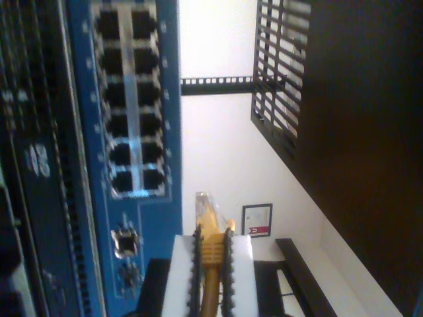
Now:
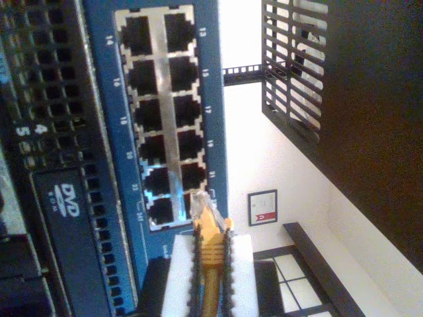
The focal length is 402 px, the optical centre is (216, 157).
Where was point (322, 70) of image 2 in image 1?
[301, 82]
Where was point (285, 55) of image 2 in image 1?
[273, 66]
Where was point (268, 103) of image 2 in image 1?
[256, 112]
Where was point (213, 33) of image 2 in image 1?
[173, 31]
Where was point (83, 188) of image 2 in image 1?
[54, 152]
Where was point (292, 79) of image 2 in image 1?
[277, 90]
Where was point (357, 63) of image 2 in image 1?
[330, 76]
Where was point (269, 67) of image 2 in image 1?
[261, 78]
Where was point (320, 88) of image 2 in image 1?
[299, 98]
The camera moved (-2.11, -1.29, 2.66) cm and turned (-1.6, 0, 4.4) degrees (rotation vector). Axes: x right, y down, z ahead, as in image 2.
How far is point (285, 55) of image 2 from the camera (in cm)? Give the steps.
In image 1: (273, 66)
Lens distortion: small
Corrected for the turn = (273, 66) rotated by (1.6, 0, -4.4) degrees = (266, 50)
Parallax in x = 266 − 285 = -19 px
Pixels from centre = 266 − 216 = 50 px
Depth = (focal length × move right − pixels from centre × move ahead) ÷ parallax = (402 × (-2.11) − 50 × 2.66) ÷ (-19) = (-848.22 − 133) ÷ (-19) = -981.22 ÷ (-19) = 51.6 cm
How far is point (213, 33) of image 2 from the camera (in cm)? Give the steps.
In image 1: (173, 31)
Lens distortion: small
Corrected for the turn = (173, 31) rotated by (1.6, 0, -4.4) degrees = (163, 22)
Parallax in x = 163 − 213 = -50 px
Pixels from centre = 163 − 216 = -53 px
Depth = (focal length × move right − pixels from centre × move ahead) ÷ parallax = (402 × (-2.11) − (-53) × 2.66) ÷ (-50) = (-848.22 − (-140.98)) ÷ (-50) = -707.24 ÷ (-50) = 14.1 cm
